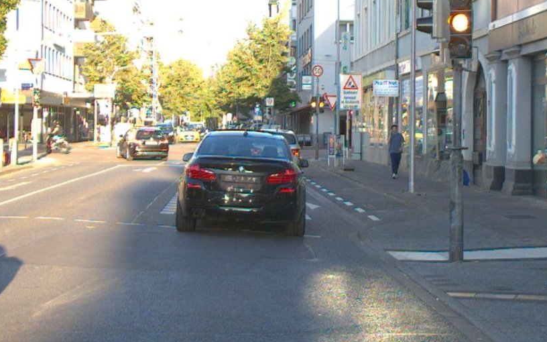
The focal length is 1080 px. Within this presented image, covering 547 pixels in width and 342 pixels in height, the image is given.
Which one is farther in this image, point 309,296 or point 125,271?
point 125,271

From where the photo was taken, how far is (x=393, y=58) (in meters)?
43.0

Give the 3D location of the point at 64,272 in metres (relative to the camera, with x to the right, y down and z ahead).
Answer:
(-2.10, 0.97, 10.94)

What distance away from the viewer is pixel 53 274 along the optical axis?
10.7m

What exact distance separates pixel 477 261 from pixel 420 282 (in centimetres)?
193

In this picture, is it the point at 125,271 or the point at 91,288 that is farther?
the point at 125,271

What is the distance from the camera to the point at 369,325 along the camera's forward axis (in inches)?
324

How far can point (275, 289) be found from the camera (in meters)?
10.2

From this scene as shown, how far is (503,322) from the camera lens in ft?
27.9

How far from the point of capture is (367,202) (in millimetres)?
23267

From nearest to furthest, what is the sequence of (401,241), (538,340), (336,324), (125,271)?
(538,340) → (336,324) → (125,271) → (401,241)

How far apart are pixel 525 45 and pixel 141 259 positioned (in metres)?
14.2

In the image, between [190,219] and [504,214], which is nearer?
[190,219]

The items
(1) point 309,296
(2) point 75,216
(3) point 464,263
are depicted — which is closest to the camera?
(1) point 309,296

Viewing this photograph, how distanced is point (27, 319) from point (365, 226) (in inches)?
368

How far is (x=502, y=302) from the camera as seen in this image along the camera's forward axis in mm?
9667

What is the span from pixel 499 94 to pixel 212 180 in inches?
523

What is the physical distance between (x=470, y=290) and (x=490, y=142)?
17.0 meters

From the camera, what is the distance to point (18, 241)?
45.0ft

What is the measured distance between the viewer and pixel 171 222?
17003 millimetres

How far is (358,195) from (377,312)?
56.9ft

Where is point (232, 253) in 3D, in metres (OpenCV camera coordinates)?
(-0.49, 0.93, 12.95)

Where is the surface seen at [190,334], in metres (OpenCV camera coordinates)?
(-0.60, 1.12, 7.86)
